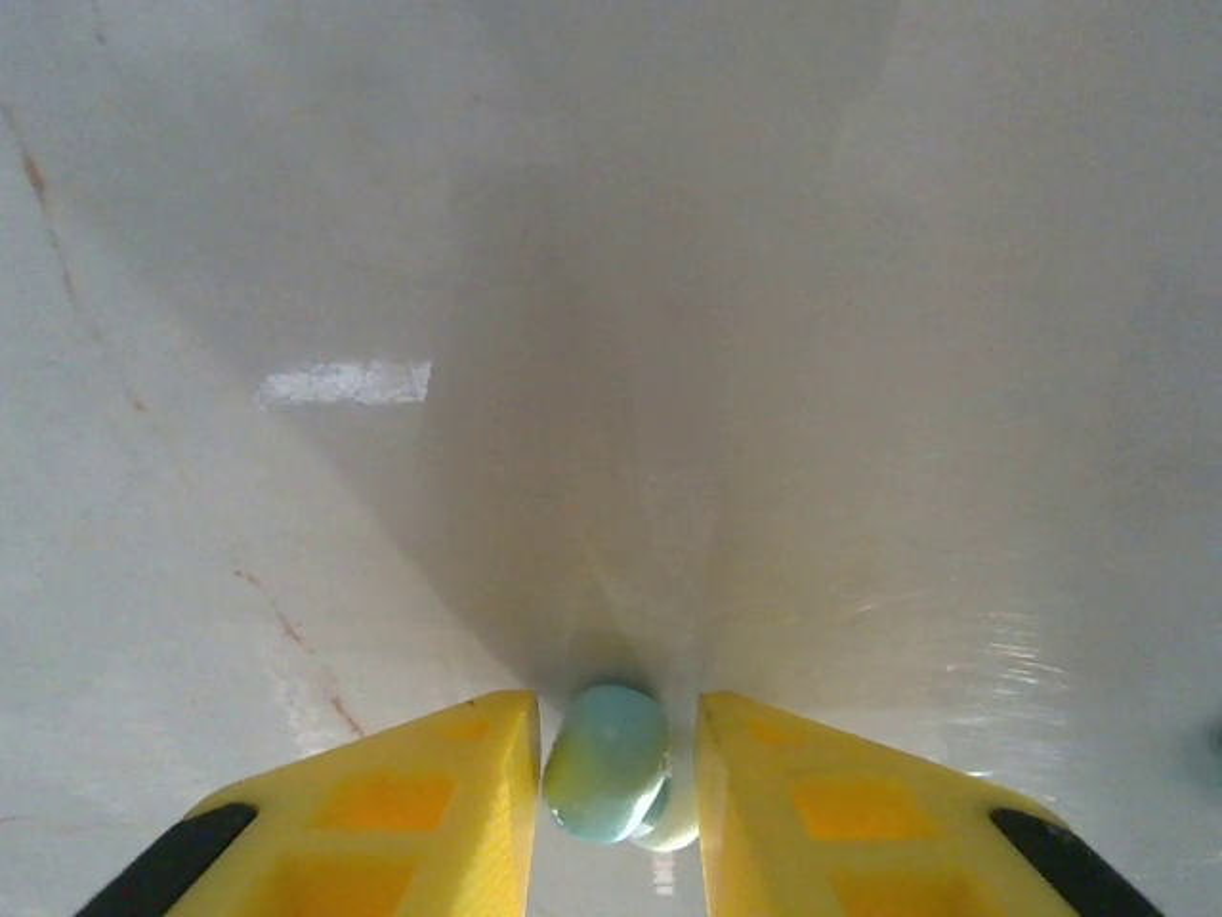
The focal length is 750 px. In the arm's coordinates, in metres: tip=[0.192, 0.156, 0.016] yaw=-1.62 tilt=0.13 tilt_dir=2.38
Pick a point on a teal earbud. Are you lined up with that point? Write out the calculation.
Teal earbud: pixel (608, 761)
Where the gripper would land: (618, 726)
Gap right in the picture: about -0.001 m
Gap up in the picture: about 0.001 m
Picture right, in the arm's axes = (cos(yaw), sin(yaw)) = (cos(-1.62), sin(-1.62)) = (-0.049, -0.999)
Picture up, in the arm's axes = (-sin(yaw), cos(yaw)) = (0.999, -0.049)
Move = gap right * picture right + gap up * picture up = -0.001 * (-0.049, -0.999) + 0.001 * (0.999, -0.049) = (0.001, 0.001) m
New position = tip + move = (0.192, 0.156) + (0.001, 0.001) = (0.193, 0.157) m
Distance to move = sqrt(0.001^2 + 0.001^2) = 0.001 m
Lined up (within 0.02 m)? 0.001 < 0.02, so yes
